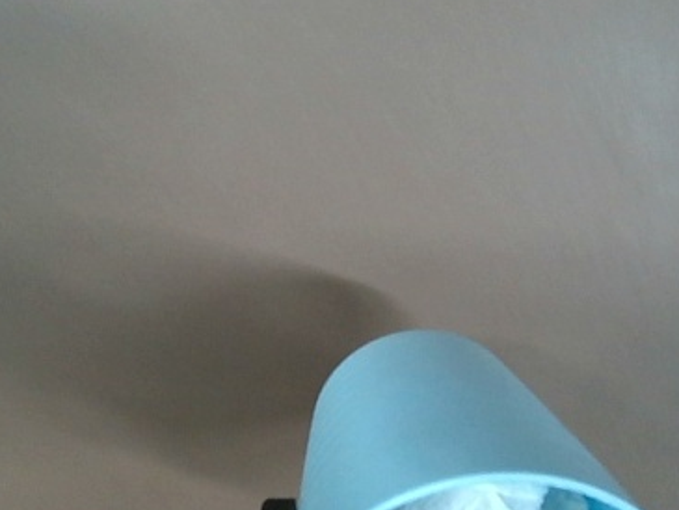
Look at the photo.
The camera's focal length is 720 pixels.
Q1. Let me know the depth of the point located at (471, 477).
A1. About 11.4 centimeters.

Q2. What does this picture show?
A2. A light blue, cup-shaped container with some white and bluish material inside is at the bottom of the view, against a plain greyish-brown surface with a dark shadow on it.

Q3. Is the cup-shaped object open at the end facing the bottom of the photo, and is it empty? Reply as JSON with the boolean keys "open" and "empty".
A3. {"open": true, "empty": false}

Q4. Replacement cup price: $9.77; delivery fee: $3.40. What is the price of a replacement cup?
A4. A replacement cup costs $9.77.

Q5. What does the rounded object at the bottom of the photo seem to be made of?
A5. Probably plastic

